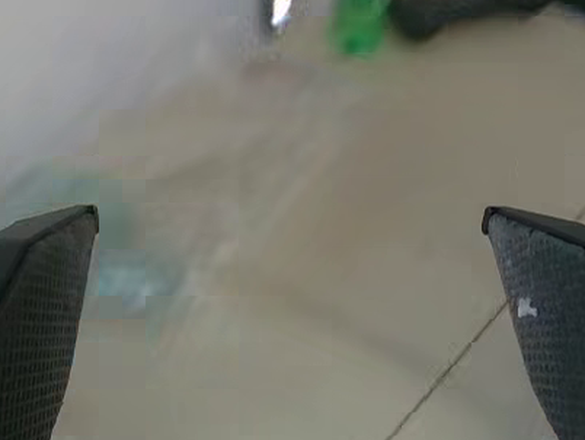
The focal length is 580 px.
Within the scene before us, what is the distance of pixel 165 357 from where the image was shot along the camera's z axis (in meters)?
0.42

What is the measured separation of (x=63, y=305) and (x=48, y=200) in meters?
0.45

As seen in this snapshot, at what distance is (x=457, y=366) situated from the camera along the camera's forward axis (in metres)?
0.42

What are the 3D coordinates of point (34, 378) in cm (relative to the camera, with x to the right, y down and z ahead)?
(-3.4, 2.1, 7.4)

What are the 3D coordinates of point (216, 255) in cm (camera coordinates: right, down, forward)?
(-6.2, 2.9, 46.7)

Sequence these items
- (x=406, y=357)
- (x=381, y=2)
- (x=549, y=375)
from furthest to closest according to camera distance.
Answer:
(x=381, y=2), (x=406, y=357), (x=549, y=375)

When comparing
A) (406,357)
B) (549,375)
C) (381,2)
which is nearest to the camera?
(549,375)

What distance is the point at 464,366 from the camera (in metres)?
0.42

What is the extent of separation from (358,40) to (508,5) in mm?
239

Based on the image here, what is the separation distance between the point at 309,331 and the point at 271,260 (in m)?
0.07

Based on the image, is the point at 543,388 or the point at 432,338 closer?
the point at 543,388

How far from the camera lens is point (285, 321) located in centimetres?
43.9

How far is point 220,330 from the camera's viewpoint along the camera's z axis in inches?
16.96

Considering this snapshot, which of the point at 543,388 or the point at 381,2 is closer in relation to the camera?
the point at 543,388

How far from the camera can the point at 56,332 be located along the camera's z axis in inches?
3.22

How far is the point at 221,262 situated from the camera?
46.3 cm

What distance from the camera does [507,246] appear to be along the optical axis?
0.335 ft

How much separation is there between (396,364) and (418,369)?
0.59 inches

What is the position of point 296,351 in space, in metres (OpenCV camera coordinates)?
(0.002, 0.095, 0.425)

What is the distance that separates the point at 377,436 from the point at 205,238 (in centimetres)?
19.8

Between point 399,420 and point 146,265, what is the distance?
217 mm

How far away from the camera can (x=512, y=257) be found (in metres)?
0.10
